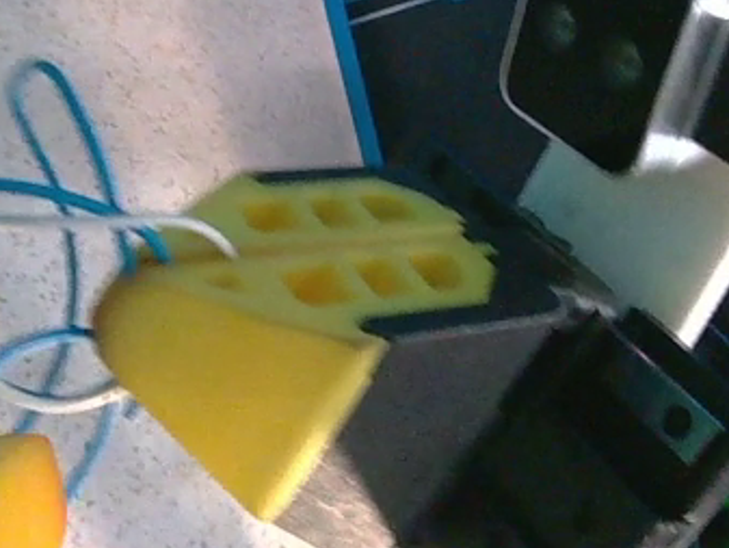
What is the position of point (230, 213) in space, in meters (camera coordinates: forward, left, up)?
(0.142, 0.022, 0.010)

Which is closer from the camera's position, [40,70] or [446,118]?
[40,70]

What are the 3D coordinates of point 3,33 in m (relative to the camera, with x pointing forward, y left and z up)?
(0.336, 0.147, 0.097)

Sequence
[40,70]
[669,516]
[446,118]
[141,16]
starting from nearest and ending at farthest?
[669,516]
[40,70]
[141,16]
[446,118]

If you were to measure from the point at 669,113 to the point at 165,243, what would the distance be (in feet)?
0.296

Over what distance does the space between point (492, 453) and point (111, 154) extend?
0.275 m

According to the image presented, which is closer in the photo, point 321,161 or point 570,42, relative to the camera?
point 570,42

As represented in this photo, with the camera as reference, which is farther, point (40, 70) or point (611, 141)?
point (40, 70)

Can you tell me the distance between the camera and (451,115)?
26.49 inches

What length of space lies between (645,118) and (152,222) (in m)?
0.088

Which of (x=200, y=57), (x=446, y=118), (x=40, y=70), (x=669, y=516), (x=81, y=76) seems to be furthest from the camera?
(x=446, y=118)

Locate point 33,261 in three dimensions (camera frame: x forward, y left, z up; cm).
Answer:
(33.5, 12.9, 0.6)

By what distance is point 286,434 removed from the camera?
0.126 m

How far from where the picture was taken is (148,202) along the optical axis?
402mm

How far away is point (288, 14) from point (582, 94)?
0.447 meters

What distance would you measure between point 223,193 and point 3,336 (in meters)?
0.203

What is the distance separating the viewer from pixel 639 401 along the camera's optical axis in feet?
0.514

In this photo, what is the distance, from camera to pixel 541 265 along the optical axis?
15.4 cm

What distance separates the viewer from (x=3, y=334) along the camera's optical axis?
1.040ft

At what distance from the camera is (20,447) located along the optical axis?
90mm

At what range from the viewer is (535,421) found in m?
0.164

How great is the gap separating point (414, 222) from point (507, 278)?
0.78 inches

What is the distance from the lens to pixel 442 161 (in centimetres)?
19.1
